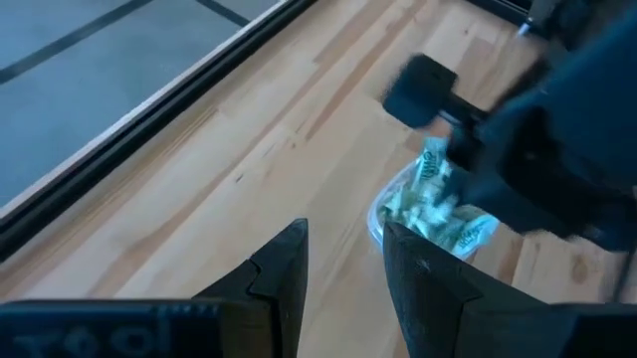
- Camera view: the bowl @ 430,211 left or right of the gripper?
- Right
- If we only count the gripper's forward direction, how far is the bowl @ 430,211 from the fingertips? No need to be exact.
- 7 in
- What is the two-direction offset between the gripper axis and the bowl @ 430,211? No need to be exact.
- 4 in right, then 3 in down
